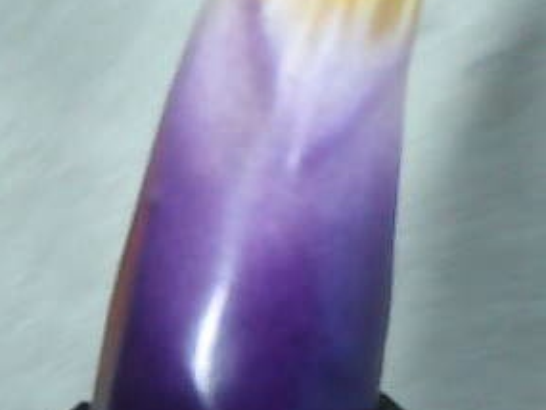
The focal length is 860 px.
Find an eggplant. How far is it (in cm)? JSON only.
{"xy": [234, 407], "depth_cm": 8.7}
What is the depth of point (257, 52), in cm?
9.2
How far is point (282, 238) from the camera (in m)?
0.09
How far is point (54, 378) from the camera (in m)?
0.28
